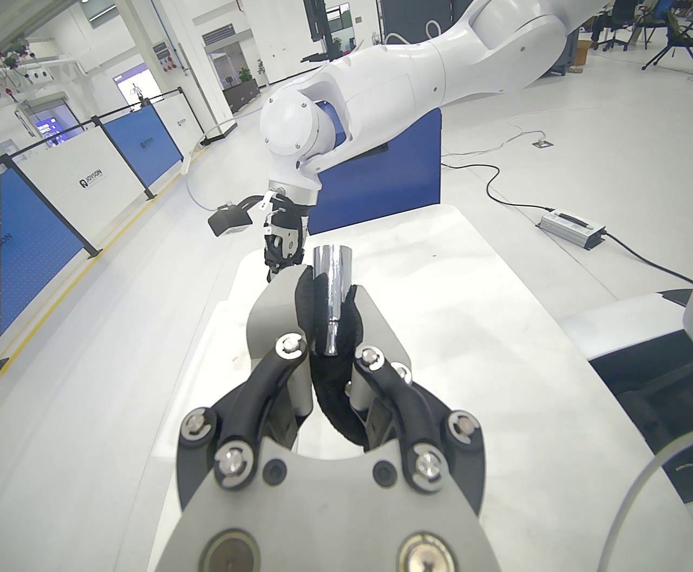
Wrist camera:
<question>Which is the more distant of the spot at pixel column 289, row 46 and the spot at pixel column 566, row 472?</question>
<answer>The spot at pixel column 289, row 46.</answer>
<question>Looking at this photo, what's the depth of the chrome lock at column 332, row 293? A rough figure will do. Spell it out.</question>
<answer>Thirteen centimetres.</answer>
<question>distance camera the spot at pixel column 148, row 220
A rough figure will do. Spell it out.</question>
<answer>Three hundred seventeen centimetres.</answer>
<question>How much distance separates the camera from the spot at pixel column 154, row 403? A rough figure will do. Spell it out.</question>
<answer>One hundred twenty-one centimetres.</answer>
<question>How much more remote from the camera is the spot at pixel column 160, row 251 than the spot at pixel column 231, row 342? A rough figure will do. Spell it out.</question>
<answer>One hundred ninety-three centimetres.</answer>
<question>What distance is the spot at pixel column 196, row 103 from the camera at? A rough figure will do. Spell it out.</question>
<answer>Five hundred eight centimetres.</answer>
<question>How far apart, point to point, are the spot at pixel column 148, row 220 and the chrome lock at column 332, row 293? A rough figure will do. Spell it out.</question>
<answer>Three hundred ninety-two centimetres.</answer>
